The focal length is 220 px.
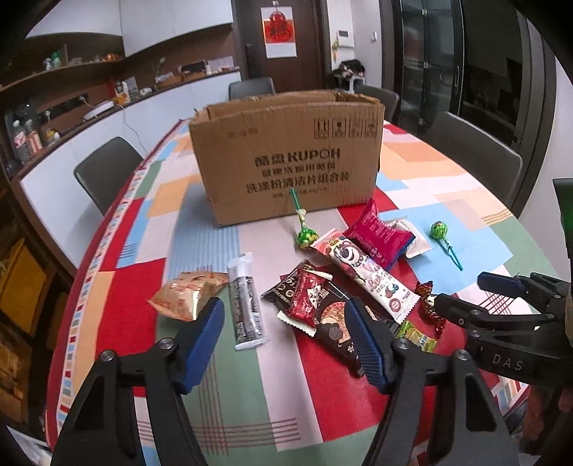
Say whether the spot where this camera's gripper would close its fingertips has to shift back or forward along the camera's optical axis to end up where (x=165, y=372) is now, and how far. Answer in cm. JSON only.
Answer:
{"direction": "back", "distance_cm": 7.1}

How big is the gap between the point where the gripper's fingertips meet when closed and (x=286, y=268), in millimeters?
115

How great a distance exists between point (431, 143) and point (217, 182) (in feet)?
2.339

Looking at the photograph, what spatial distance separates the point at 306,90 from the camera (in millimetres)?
2077

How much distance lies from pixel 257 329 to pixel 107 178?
87.1 cm

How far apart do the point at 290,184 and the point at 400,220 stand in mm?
144

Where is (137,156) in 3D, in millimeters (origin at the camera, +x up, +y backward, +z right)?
(405, -800, -685)

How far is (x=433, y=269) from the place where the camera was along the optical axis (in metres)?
0.221

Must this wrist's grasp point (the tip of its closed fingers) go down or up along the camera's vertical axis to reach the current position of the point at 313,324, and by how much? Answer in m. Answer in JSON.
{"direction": "down", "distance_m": 0.031}

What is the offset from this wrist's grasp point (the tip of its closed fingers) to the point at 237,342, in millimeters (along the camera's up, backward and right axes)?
(-56, -55, -43)

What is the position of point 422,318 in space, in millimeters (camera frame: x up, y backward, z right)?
(-75, -181, 139)

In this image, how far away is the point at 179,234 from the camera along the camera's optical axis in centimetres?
30.3

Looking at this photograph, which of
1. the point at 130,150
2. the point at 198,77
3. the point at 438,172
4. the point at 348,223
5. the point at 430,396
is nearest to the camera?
the point at 430,396

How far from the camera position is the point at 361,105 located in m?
0.201

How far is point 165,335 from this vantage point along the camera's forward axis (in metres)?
0.193

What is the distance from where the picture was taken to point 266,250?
0.268 meters

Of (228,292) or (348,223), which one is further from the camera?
(348,223)

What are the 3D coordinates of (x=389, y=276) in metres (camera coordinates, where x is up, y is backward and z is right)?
(-0.033, -0.204, 0.107)

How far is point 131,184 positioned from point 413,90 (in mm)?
2023

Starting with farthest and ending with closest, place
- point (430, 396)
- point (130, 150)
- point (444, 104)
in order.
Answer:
point (444, 104) > point (130, 150) > point (430, 396)

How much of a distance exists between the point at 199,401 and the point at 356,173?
1.020ft

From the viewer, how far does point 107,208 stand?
2.017 feet

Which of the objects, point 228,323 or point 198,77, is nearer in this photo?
point 228,323

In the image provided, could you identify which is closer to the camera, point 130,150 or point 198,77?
point 130,150

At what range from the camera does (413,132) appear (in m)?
1.494

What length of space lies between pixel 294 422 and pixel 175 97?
7.243 feet

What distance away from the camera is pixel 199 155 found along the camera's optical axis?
0.220 metres
